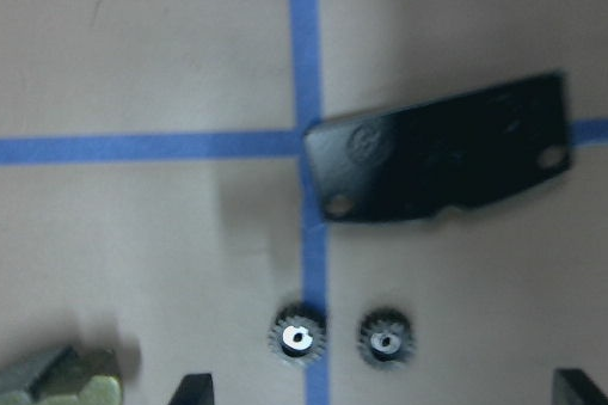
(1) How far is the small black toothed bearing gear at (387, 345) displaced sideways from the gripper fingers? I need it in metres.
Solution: right: 0.006 m
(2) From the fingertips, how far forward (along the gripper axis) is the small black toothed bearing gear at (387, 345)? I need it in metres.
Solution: around 0.048 m
